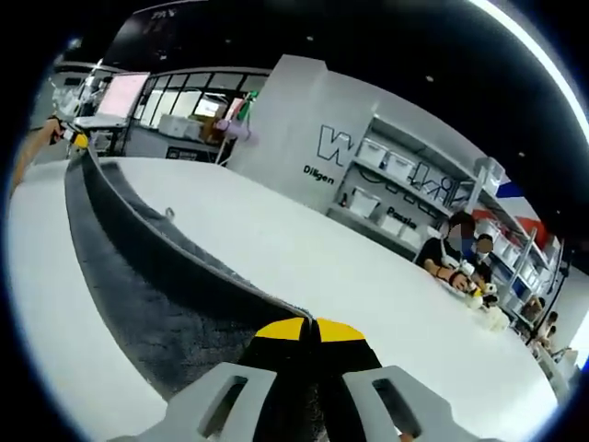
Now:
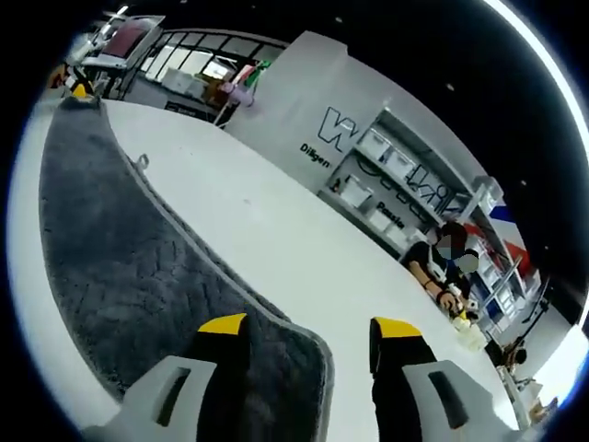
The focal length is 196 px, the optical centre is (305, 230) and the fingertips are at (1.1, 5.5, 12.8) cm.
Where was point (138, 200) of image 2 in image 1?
[173, 250]
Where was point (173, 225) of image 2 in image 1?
[206, 263]
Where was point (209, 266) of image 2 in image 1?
[245, 289]
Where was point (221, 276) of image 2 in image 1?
[258, 295]
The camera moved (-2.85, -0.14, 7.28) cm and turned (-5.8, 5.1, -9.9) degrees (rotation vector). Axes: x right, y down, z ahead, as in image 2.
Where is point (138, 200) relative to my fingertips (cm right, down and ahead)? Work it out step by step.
In image 1: (173, 250)
Lens distortion: too large to triangulate
Estimated depth ≈ 16.0 cm
Right of the camera ≈ -19.1 cm
Down from the camera ≈ -3.4 cm
From the fingertips = (right, down, depth) - fingertips = (-19.1, -3.4, 16.0) - (1.1, 5.5, 12.8) = (-20.2, -8.9, 3.2) cm
If I closed now, would that point be between the fingertips? no
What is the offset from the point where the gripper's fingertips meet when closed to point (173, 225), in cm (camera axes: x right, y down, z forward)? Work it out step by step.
In image 1: (206, 263)
Lens distortion: too large to triangulate
Estimated depth ≈ 17.6 cm
Right of the camera ≈ -14.2 cm
Down from the camera ≈ -0.5 cm
From the fingertips = (right, down, depth) - fingertips = (-14.2, -0.5, 17.6) - (1.1, 5.5, 12.8) = (-15.3, -6.0, 4.8) cm
If I closed now, would that point be between the fingertips? no
